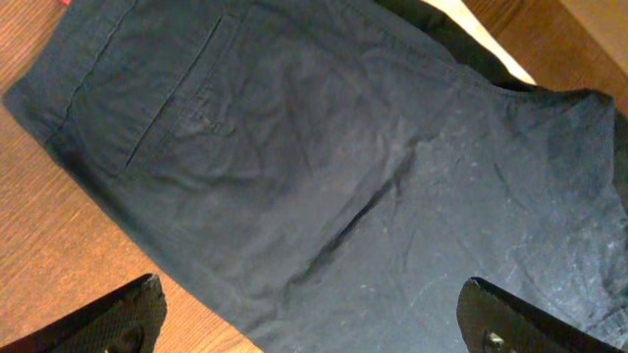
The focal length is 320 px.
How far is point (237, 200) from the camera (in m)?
0.255
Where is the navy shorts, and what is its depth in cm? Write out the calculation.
Position in the image: (324, 167)
Edges: (75, 176), (613, 176)
Apparent size = 613 - 75 = 538 px
True size ~ 46.1 cm
Depth = focal length * true size / apparent size = 320 * 46.1 / 538 = 27.4 cm
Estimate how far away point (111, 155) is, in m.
0.244
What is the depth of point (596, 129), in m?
0.274
